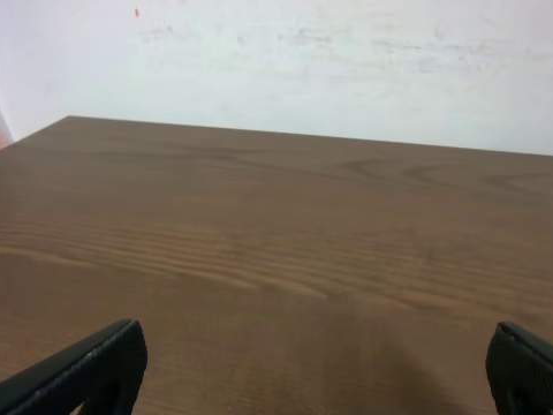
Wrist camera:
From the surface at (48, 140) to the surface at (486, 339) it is 668 mm.
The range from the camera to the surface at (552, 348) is 71 mm.
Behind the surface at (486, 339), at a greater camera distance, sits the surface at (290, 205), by 169 mm.
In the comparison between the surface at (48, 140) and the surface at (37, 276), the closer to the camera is the surface at (37, 276).
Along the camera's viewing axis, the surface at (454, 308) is 307 mm out.
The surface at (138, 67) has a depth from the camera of 667 mm.
